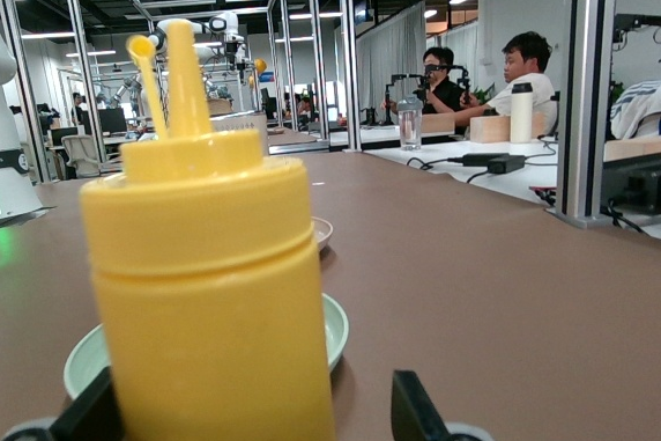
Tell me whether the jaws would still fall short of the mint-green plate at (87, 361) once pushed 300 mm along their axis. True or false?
false
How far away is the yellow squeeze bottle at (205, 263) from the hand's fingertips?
~3.4 in
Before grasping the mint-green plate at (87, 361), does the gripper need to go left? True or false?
true
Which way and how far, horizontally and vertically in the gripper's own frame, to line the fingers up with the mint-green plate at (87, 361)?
left 5.3 in, down 2.4 in
